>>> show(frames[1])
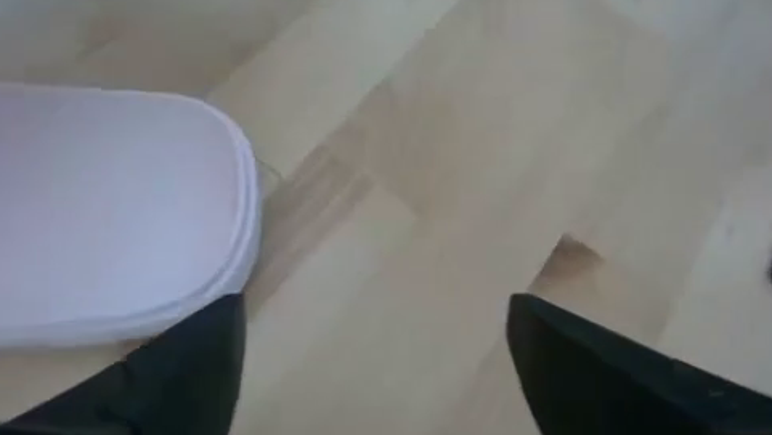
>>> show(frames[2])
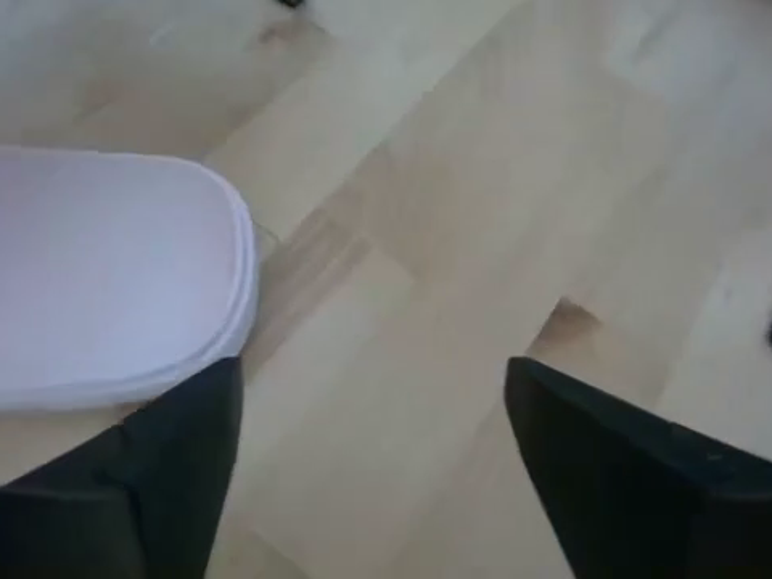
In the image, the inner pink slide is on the left.
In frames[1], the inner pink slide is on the left.
